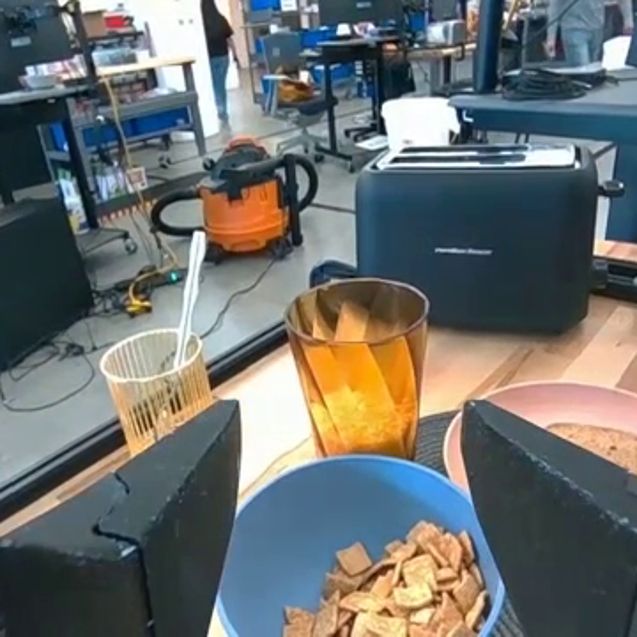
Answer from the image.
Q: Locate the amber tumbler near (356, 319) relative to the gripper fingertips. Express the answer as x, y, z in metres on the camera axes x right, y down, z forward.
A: (0.029, -0.023, 0.293)
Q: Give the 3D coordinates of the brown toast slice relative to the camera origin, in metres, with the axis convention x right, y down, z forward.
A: (0.244, 0.093, 0.440)
